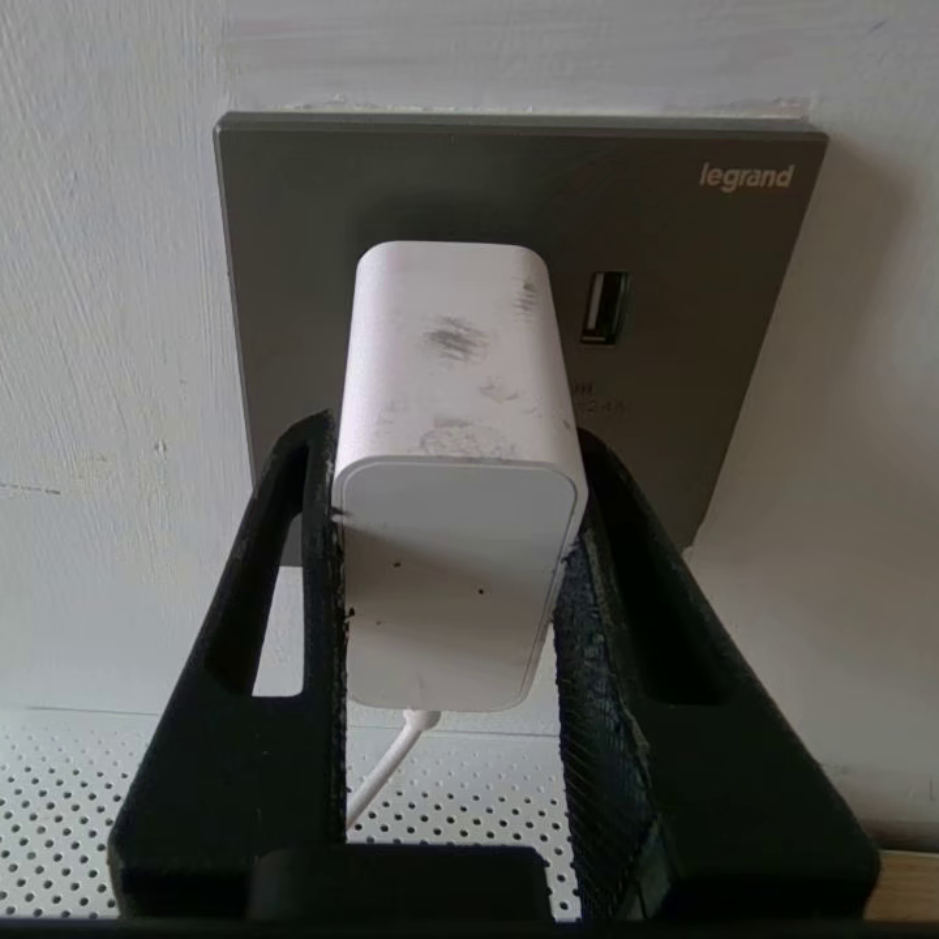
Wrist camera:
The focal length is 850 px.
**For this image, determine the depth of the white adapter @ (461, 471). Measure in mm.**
I'd say 100 mm.

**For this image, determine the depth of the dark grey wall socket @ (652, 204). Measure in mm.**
I'd say 125 mm.

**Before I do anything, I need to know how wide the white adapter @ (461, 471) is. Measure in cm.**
Around 3.0 cm, I'd say.

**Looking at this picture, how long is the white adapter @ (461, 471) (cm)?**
Best guess, 7.1 cm.

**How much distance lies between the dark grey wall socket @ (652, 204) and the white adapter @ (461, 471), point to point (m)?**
0.057 m

